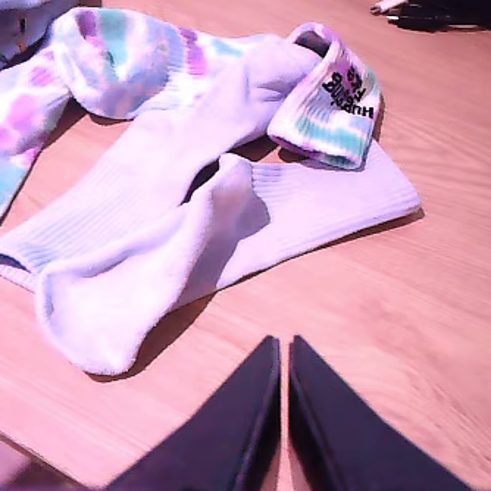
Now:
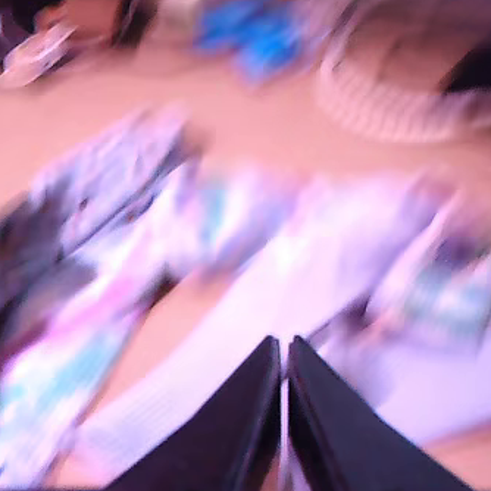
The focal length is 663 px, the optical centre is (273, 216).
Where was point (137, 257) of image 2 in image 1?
[40, 86]
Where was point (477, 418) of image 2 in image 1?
[362, 217]
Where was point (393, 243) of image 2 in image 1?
[291, 71]
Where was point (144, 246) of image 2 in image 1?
[47, 74]
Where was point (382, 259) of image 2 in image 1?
[281, 86]
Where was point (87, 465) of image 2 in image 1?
[11, 273]
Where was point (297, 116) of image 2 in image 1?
out of view
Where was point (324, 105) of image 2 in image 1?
out of view
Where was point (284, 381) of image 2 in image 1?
on the gripper
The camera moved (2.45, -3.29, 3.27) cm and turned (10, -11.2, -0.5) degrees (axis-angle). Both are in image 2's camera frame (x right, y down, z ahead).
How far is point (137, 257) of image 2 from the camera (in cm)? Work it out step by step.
Same point in image 1: (40, 86)
Lens distortion: small
Corrected for the turn = (40, 86) rotated by (-10, 11.2, 0.5) degrees = (182, 206)
Parallax in y = 206 - 257 = -51 px
Pixels from centre = 206 - 216 = -10 px
Depth = (focal length × move down - pixels from centre × move ahead) / parallax = (663 × (-3.29) - (-10) × 3.27) / (-51) = (-2181.27 - (-32.7)) / (-51) = -2148.57 / (-51) = 42.1 cm
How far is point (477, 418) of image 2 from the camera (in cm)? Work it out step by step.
Same point in image 1: (362, 217)
Lens distortion: small
Corrected for the turn = (362, 217) rotated by (-10, 11.2, 0.5) degrees = (502, 339)
Parallax in y = 339 - 418 = -79 px
Pixels from centre = 339 - 216 = 123 px
Depth = (focal length × move down - pixels from centre × move ahead) / parallax = (663 × (-3.29) - 123 × 3.27) / (-79) = (-2181.27 - 402.21) / (-79) = -2583.48 / (-79) = 32.7 cm
